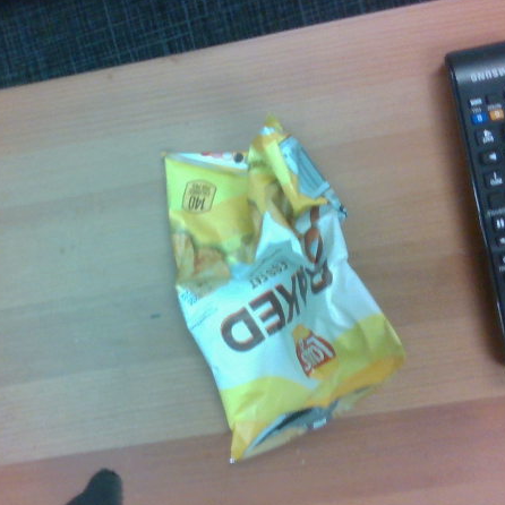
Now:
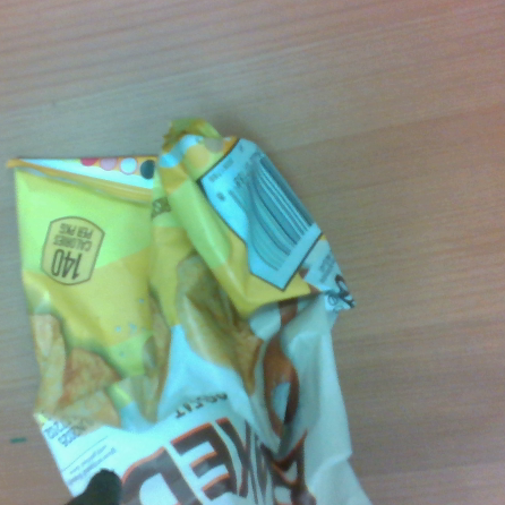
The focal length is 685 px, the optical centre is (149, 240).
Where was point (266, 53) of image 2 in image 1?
[300, 101]
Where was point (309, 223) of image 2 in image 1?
[324, 180]
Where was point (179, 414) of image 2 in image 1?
[257, 282]
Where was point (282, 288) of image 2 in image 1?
[314, 199]
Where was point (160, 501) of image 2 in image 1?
[243, 334]
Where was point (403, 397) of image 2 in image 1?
[374, 284]
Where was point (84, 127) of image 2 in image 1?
[202, 137]
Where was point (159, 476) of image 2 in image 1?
[242, 322]
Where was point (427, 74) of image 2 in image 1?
[382, 113]
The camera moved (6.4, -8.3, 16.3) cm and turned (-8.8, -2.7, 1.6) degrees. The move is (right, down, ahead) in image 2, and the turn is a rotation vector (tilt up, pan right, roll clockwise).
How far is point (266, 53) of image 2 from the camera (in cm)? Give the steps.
In image 1: (300, 101)
Lens distortion: small
With the camera's turn undone = (300, 101) rotated by (8.8, 2.7, -1.6) degrees = (336, -20)
Disparity in y = -20 - 53 = -73 px
Pixels from centre = -20 - 240 = -260 px
Depth = (focal length × move down - pixels from centre × move ahead) / disparity = (685 × (-8.3) - (-260) × 16.3) / (-73) = (-5685.5 - (-4238)) / (-73) = -1447.5 / (-73) = 19.8 cm
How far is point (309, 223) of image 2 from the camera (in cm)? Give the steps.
In image 1: (324, 180)
Lens distortion: small
With the camera's turn undone = (324, 180) rotated by (8.8, 2.7, -1.6) degrees = (361, 65)
Disparity in y = 65 - 223 = -158 px
Pixels from centre = 65 - 240 = -175 px
Depth = (focal length × move down - pixels from centre × move ahead) / disparity = (685 × (-8.3) - (-175) × 16.3) / (-158) = (-5685.5 - (-2852.5)) / (-158) = -2833 / (-158) = 17.9 cm
